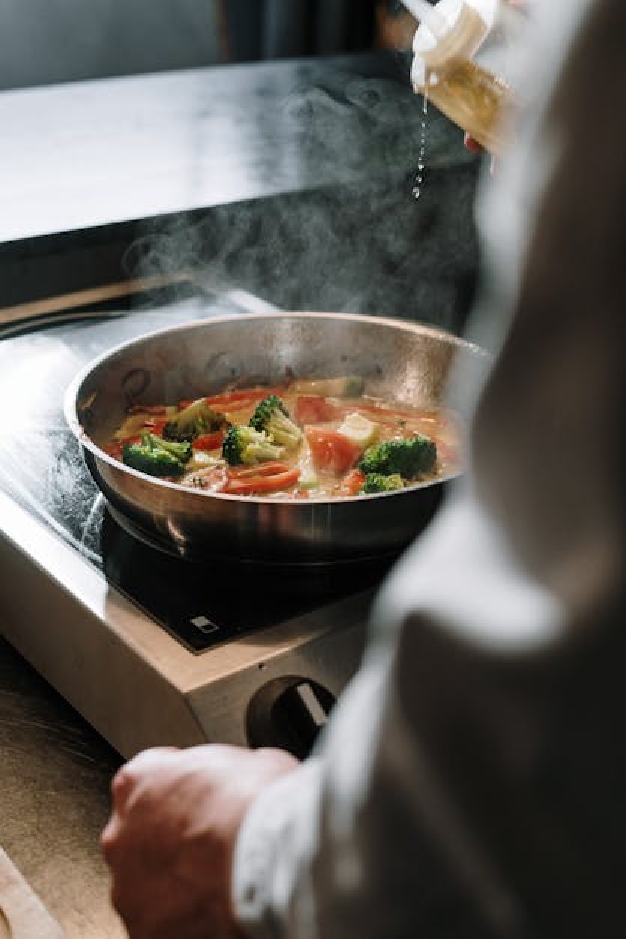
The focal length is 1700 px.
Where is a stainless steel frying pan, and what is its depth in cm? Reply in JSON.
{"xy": [252, 364], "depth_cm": 121.5}
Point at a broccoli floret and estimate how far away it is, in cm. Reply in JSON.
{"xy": [400, 457], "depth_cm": 108.3}
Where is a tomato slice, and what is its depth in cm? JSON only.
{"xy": [261, 478], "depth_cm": 108.9}
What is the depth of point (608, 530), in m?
0.656
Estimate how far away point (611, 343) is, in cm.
65.3
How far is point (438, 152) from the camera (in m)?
1.631
